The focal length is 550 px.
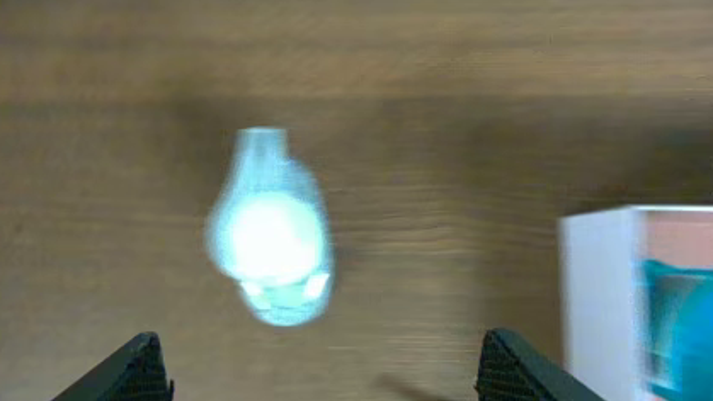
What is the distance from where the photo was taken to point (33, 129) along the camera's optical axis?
0.376 metres

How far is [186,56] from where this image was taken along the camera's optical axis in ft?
1.252

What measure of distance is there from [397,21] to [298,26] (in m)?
0.070

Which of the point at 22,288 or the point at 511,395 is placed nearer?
the point at 511,395

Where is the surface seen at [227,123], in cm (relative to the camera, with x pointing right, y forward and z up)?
(-9.0, 37.6, 5.4)

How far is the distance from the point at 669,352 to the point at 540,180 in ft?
0.454

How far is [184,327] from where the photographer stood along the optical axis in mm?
362

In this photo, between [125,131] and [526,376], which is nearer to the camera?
[526,376]

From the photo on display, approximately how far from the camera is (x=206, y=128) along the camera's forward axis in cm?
37.6

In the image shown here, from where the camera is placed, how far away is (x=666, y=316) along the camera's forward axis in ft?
0.879

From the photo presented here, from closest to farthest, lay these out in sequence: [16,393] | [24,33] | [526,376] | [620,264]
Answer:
[526,376], [620,264], [16,393], [24,33]

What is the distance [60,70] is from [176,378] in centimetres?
23.0

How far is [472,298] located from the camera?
0.363 meters

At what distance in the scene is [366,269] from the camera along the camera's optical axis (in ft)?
1.201

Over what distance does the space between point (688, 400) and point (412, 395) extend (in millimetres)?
157

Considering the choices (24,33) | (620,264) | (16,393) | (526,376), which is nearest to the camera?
(526,376)

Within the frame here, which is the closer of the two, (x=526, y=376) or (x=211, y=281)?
(x=526, y=376)

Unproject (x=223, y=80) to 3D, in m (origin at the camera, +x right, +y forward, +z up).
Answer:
(-0.093, 0.380, 0.084)

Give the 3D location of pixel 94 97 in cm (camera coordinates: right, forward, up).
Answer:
(-18.6, 37.9, 7.3)

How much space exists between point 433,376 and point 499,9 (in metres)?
0.251

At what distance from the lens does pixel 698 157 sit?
0.372 m

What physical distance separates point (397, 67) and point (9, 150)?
0.279m

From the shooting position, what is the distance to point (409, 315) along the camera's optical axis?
362 millimetres
